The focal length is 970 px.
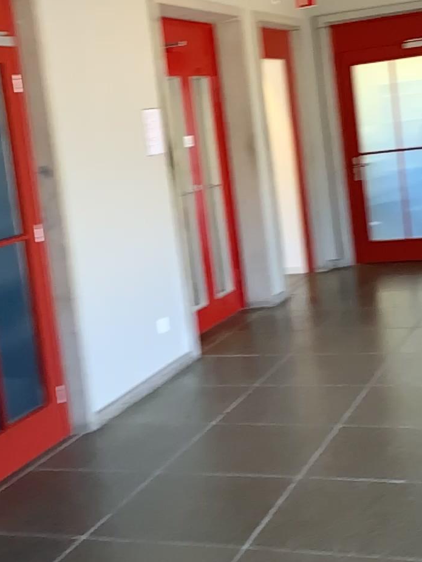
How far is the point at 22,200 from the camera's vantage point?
4911mm

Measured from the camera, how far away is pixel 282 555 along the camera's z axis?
352cm

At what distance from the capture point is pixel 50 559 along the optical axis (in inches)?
146

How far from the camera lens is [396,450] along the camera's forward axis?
4.38 m

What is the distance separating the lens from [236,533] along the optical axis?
3759mm

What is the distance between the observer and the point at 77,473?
181 inches

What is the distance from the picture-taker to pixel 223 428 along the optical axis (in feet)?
16.3

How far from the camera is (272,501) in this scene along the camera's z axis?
13.1ft
